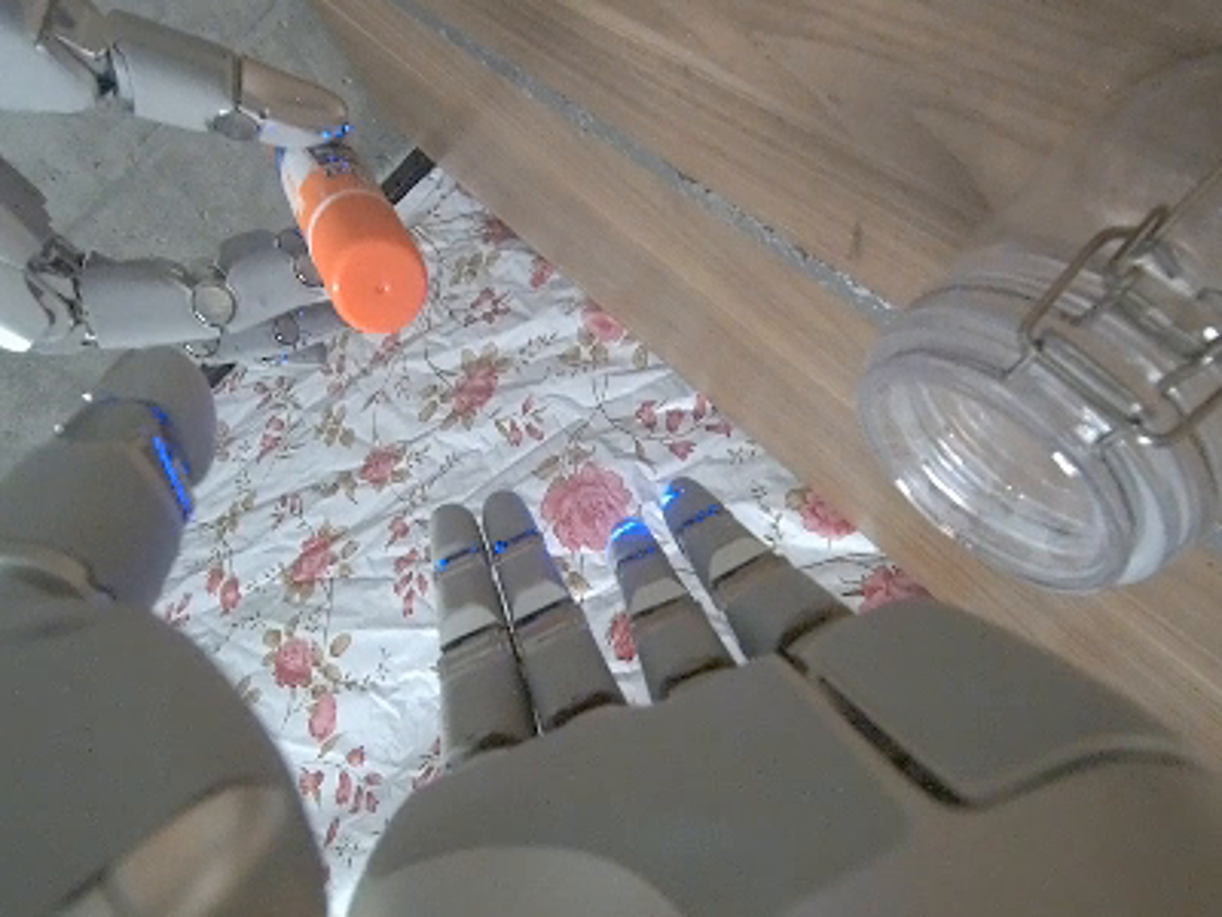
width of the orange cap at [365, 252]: 0.024 m.
